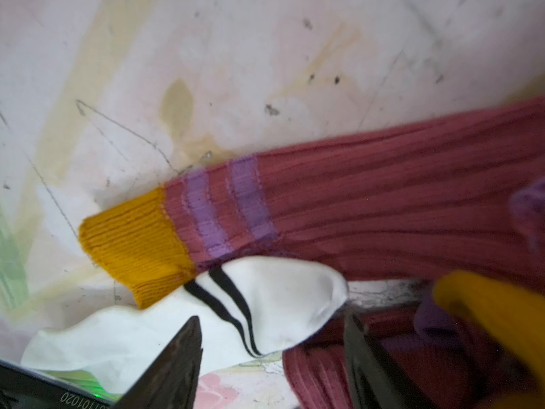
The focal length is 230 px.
how far is it the point at column 430, row 76 to the point at column 525, row 110
(in inches) Number only.
=> 1
Which object, the point at column 388, row 86 or the point at column 3, row 277, has more distance to the camera?
=> point at column 3, row 277
Report the depth value at the point at column 419, row 177. (in inches) Number only.
=> 3
Between the point at column 36, row 306 and the point at column 525, row 110, which is at greater depth?
=> point at column 36, row 306
Tell me how far it is between the point at column 3, row 277 and the point at column 419, row 177. (in inches) Number only.
=> 8
Quick one: depth of the point at column 315, row 103 (inches)? Number only.
=> 3
Need depth of the point at column 430, row 76 from the camera. (in inches) Number only.
=> 3
